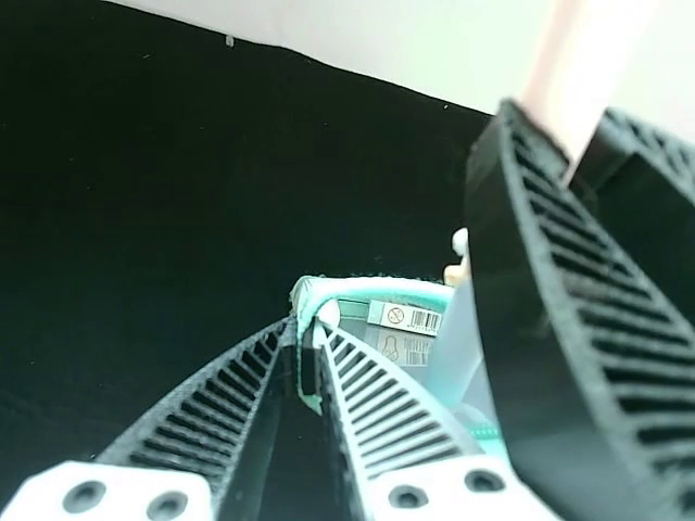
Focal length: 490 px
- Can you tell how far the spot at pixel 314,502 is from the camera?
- Approximately 262mm
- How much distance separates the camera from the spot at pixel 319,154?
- Approximately 303mm
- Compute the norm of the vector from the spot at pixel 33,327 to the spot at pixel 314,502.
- Approximately 174mm
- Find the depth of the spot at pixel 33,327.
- Approximately 258mm
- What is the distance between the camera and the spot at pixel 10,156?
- Approximately 276mm
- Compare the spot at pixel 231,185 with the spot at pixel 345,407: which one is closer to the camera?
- The spot at pixel 345,407
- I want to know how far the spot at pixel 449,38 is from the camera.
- Approximately 329mm
